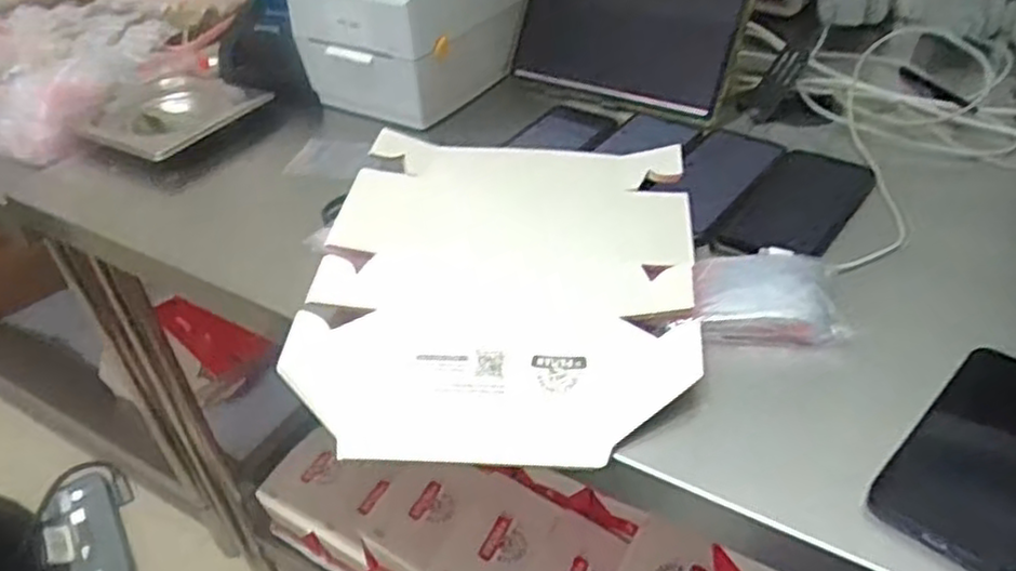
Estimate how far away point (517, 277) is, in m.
0.596
